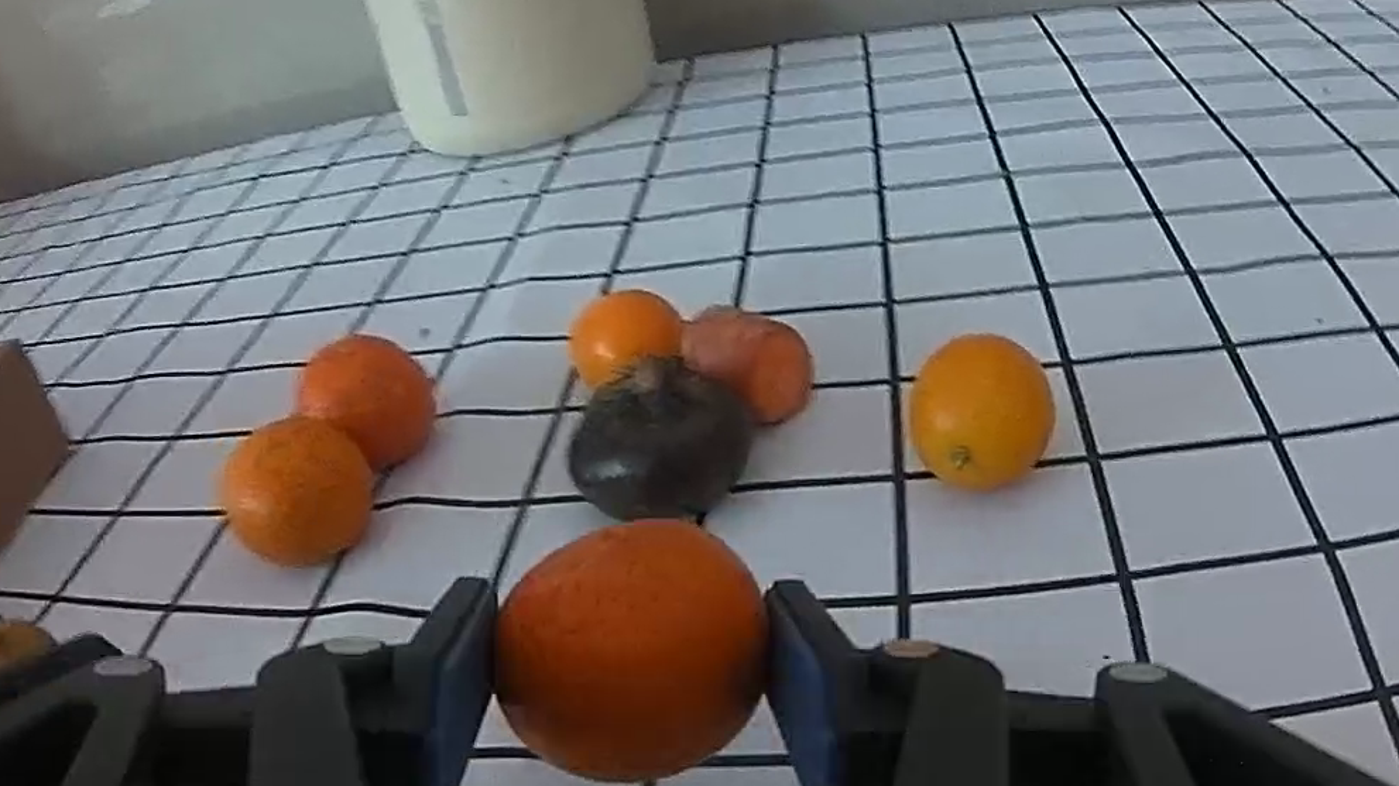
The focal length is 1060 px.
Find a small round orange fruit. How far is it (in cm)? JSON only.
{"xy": [981, 405], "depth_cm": 21.8}
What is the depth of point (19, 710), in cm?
7.8
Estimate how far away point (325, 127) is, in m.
0.650
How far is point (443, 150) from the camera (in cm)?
50.3
